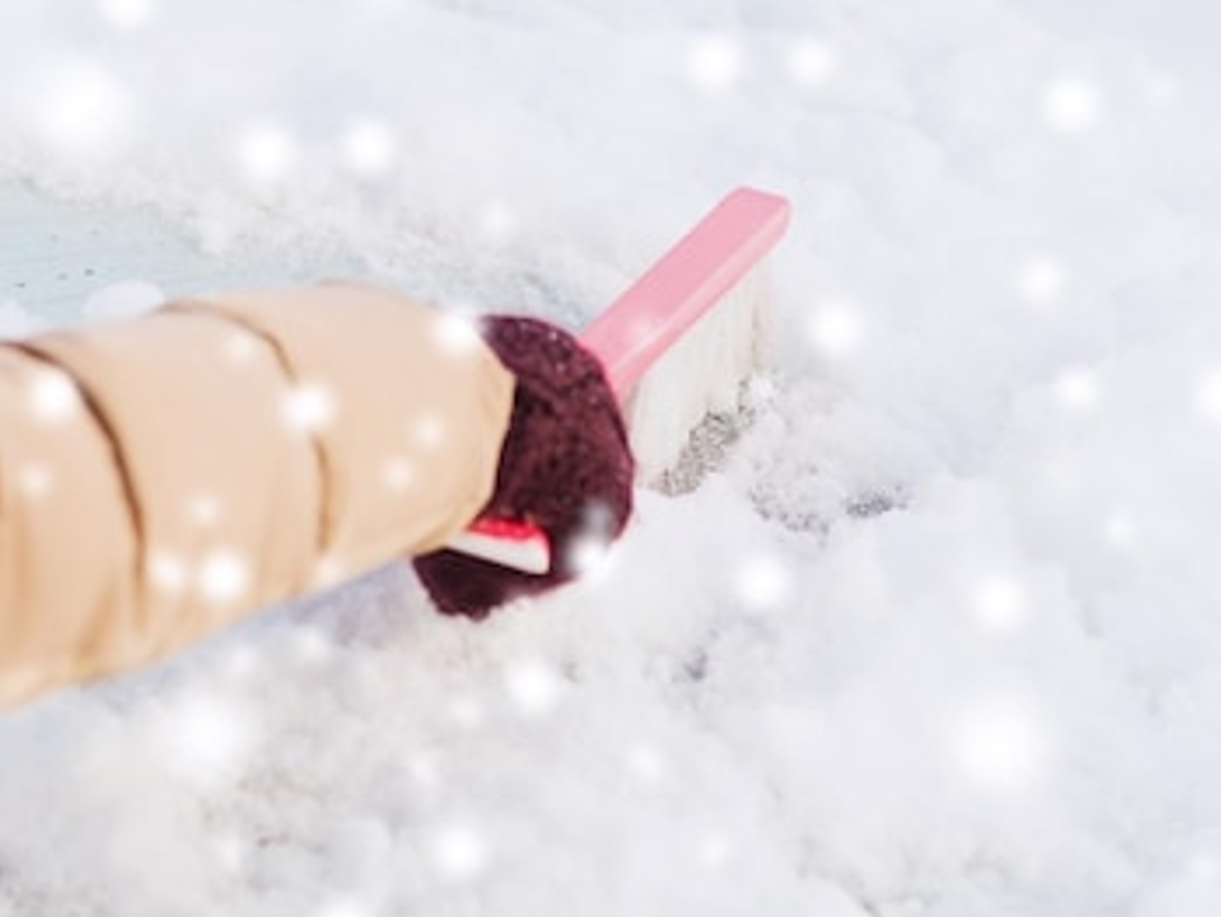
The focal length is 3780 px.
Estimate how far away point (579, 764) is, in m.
1.438
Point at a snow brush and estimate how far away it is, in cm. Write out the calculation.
Position in the image: (669, 355)
Opposite edges: (516, 568), (781, 201)
Span in pixels = √((781 - 516)² + (568 - 201)²) = 453 px
Actual span ≈ 19.5 cm
Depth = focal length × actual span / span in pixels = 3780 × 19.5 / 453 = 162.7 cm
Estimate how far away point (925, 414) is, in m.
1.707
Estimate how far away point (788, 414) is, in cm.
169.7
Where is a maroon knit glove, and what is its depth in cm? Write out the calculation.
Position in the image: (544, 467)
Opposite edges: (498, 607), (579, 344)
Span in pixels = √((579 - 498)² + (607 - 344)²) = 275 px
Actual span ≈ 10.6 cm
Depth = focal length × actual span / span in pixels = 3780 × 10.6 / 275 = 145.7 cm
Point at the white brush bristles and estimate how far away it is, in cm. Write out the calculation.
Position in the image: (697, 379)
Opposite edges: (638, 470), (767, 267)
Span in pixels = √((767 - 638)² + (470 - 267)²) = 241 px
Actual span ≈ 10.5 cm
Depth = focal length × actual span / span in pixels = 3780 × 10.5 / 241 = 164.7 cm
